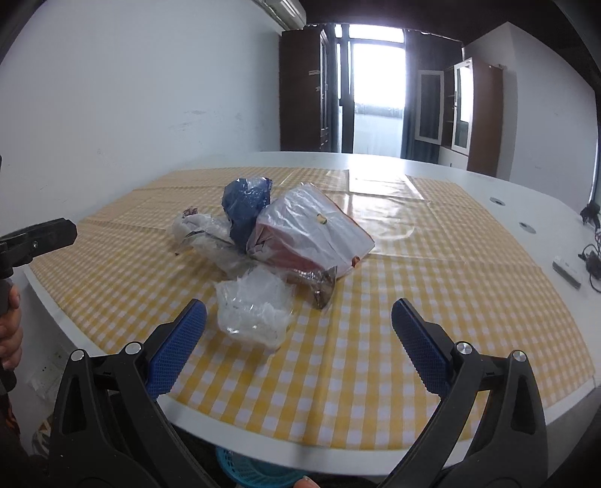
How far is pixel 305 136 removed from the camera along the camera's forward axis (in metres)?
2.29

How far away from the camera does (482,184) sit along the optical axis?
732mm

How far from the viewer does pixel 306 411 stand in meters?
0.14

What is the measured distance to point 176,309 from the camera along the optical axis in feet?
0.77

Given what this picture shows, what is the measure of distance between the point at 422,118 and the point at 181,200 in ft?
10.47

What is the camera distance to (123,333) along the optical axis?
19.1 centimetres

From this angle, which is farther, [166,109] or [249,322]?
[166,109]

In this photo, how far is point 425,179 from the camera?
2.331 feet

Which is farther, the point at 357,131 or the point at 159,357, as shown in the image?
the point at 357,131

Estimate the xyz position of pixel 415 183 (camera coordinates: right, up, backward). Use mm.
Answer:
(373, 175, -657)

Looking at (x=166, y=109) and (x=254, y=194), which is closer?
(x=254, y=194)

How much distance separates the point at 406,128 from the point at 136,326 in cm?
348.9

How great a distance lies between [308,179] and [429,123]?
9.401 ft

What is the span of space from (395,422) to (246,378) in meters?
0.13

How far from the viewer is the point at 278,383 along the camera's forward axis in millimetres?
165

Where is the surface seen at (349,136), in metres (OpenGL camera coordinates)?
(0.751, 1.500, -3.117)

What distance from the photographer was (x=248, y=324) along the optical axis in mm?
172
